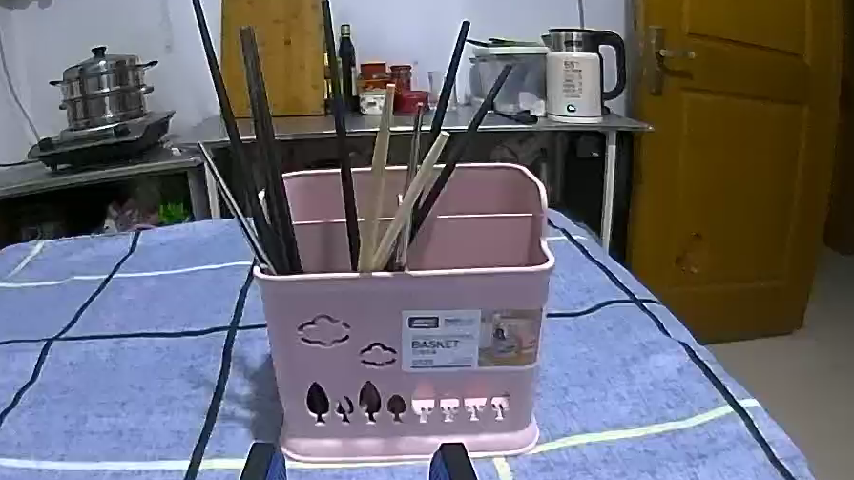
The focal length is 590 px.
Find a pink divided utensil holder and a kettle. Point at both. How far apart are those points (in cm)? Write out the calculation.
Pink divided utensil holder: at (391, 365), depth ≈ 29.3 cm
Kettle: at (576, 73), depth ≈ 123.8 cm
Offset in the image plane ≈ 79.1 cm
Depth offset = 123.8 - 29.3 = 94.5 cm
Distance = sqrt(offset in the image plane^2 + depth offset^2) = sqrt(79.1^2 + 94.5^2) = 123.2 cm
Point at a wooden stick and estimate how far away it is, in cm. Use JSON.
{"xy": [369, 258], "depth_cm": 27.3}
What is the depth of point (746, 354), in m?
1.592
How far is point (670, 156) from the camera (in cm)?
141.1
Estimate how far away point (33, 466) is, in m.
0.316
